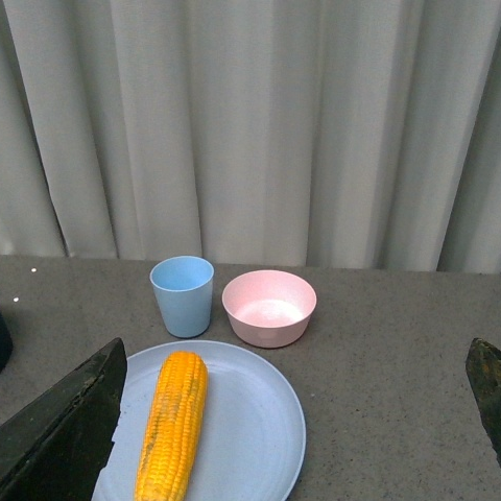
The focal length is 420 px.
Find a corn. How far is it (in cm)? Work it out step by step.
Position in the image: (177, 404)
Edge pixels: (147, 423), (198, 433)
Apparent span = sqrt((198 - 147)**2 + (433 - 423)**2) = 52 px
Physical span ~ 4.7 cm
Distance = focal length * physical span / apparent span = 420 * 4.7 / 52 = 38.0 cm
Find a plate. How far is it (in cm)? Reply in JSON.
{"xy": [249, 454], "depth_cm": 38.6}
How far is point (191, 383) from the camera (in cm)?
40.7
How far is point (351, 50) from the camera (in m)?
0.532
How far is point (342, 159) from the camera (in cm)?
60.7
